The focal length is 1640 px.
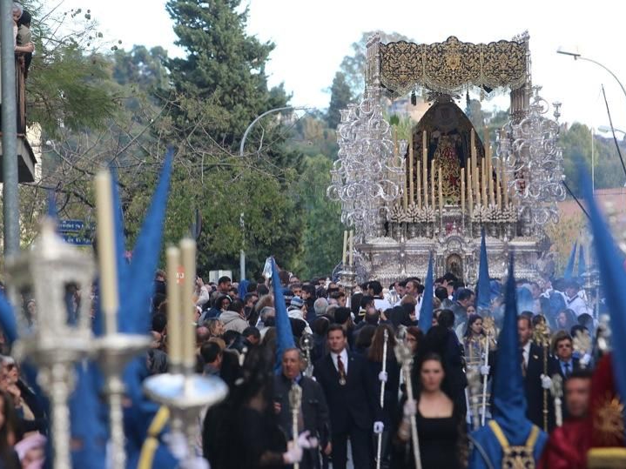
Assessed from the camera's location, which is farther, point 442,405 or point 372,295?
point 372,295

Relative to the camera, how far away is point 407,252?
42521 mm

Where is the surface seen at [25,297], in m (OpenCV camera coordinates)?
(-3.55, 0.78, 20.27)

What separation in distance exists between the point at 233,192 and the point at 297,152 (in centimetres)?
2728

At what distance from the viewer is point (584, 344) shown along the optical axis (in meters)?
13.7

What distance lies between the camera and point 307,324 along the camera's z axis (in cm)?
1850

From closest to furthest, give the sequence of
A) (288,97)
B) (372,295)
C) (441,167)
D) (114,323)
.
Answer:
1. (114,323)
2. (372,295)
3. (441,167)
4. (288,97)

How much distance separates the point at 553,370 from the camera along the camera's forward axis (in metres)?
13.2

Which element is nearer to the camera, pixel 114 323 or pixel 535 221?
pixel 114 323

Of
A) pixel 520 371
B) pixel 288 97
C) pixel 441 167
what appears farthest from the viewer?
pixel 288 97

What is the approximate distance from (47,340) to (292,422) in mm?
7504

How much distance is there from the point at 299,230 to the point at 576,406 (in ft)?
174

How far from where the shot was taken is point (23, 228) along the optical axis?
131 ft

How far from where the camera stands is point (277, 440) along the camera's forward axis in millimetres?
9608

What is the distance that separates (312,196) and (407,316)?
5996 cm

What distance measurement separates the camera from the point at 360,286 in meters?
32.6

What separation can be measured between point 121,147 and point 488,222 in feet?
42.4

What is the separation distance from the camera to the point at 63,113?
93.2ft

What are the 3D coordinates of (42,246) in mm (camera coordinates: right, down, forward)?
(-656, 30, 3969)

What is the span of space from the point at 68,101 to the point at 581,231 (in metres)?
11.1

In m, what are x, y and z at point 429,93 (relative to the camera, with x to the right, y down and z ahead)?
(3.22, -3.89, 45.34)

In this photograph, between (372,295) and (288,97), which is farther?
(288,97)

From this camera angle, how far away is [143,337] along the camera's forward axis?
4477 millimetres
